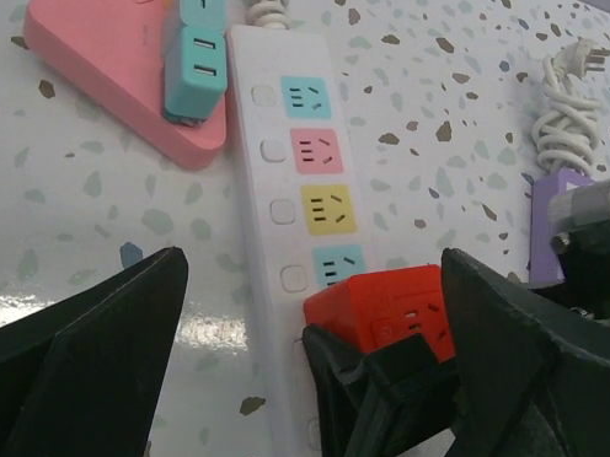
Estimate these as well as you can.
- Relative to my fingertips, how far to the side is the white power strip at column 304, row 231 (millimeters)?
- Left 12mm.
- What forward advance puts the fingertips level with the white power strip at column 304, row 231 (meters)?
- 0.094m.
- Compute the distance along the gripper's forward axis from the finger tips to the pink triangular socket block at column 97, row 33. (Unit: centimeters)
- 17.4cm.
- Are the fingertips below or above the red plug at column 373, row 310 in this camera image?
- Above.
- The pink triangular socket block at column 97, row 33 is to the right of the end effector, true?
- No.
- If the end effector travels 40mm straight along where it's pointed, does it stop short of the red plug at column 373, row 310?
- No.
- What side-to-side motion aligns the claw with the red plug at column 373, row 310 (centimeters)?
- Right 2.5cm.
